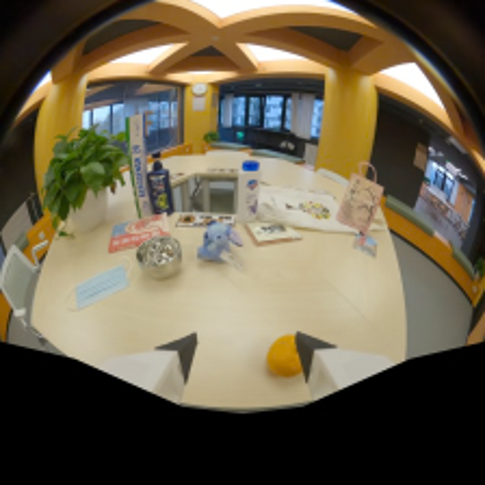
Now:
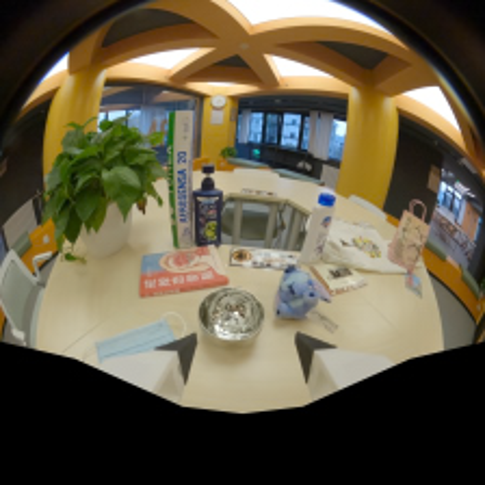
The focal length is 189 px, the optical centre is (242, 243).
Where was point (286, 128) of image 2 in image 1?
[269, 110]
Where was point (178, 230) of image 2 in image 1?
[139, 203]
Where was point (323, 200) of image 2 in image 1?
[246, 166]
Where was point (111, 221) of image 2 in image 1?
[90, 202]
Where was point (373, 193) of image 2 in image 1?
[352, 169]
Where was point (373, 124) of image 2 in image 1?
[350, 102]
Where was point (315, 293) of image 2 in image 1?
[222, 236]
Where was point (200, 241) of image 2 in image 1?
[156, 211]
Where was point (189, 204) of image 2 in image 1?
[145, 183]
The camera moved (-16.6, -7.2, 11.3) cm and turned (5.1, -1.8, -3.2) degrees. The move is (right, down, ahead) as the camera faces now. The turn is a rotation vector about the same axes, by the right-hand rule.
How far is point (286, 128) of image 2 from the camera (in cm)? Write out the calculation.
Same point in image 1: (269, 110)
Lens distortion: too large to triangulate
Estimated depth: about 474.5 cm
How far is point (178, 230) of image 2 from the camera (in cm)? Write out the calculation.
Same point in image 1: (139, 203)
Lens distortion: too large to triangulate
Estimated depth: about 51.8 cm
